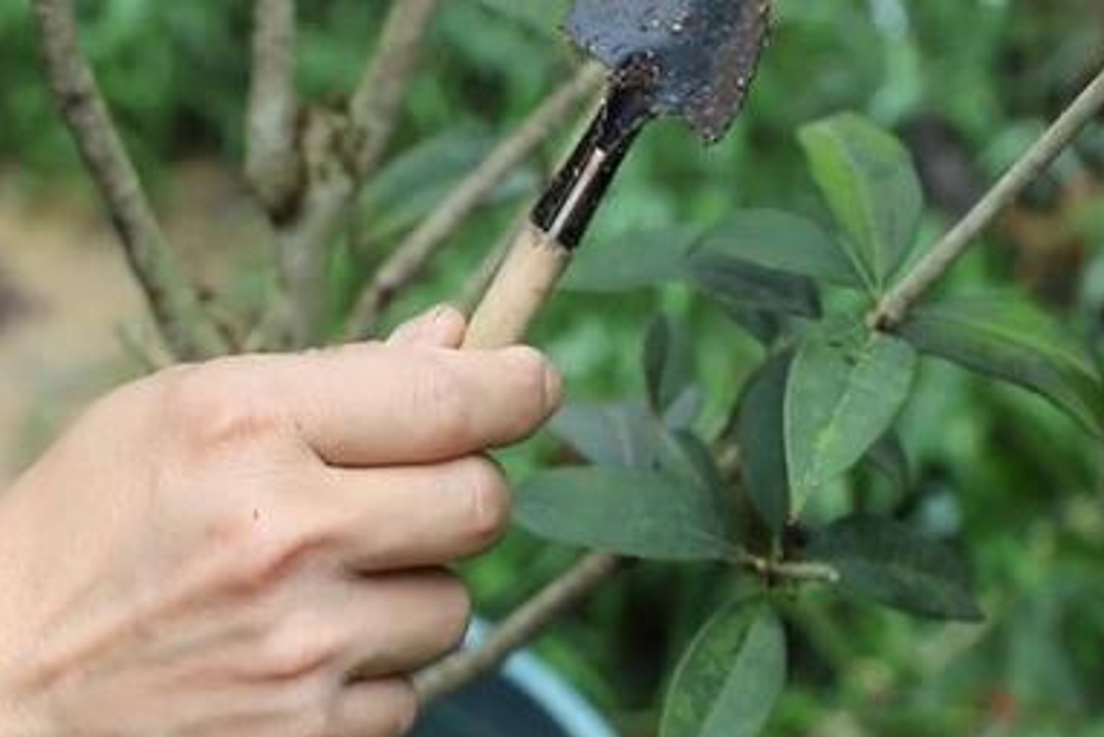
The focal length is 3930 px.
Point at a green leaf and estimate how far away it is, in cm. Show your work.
Location: (625, 513)
Opposite edges: (518, 495), (726, 533)
Size in pixels = √((726 - 518)² + (533 - 495)²) = 211 px
Physical size ≈ 4.5 cm
Distance from the camera = focal length × physical size / size in pixels = 3930 × 4.5 / 211 = 83.8 cm
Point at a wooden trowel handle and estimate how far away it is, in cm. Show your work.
Location: (518, 290)
Opposite edges: (481, 348), (550, 238)
Size in pixels = √((550 - 481)² + (348 - 238)²) = 130 px
Physical size ≈ 2.5 cm
Distance from the camera = focal length × physical size / size in pixels = 3930 × 2.5 / 130 = 75.6 cm
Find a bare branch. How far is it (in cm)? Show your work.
Location: (469, 200)
Opposite edges: (345, 333), (596, 67)
Size in pixels = √((596 - 345)² + (333 - 67)²) = 366 px
Physical size ≈ 8.8 cm
Distance from the camera = focal length × physical size / size in pixels = 3930 × 8.8 / 366 = 94.5 cm
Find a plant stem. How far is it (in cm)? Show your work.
Location: (518, 625)
Opposite edges: (420, 697), (619, 559)
Size in pixels = √((619 - 420)² + (697 - 559)²) = 242 px
Physical size ≈ 5.6 cm
Distance from the camera = focal length × physical size / size in pixels = 3930 × 5.6 / 242 = 90.9 cm
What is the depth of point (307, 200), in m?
0.941
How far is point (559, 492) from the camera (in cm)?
83.6
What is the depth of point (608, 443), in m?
0.921
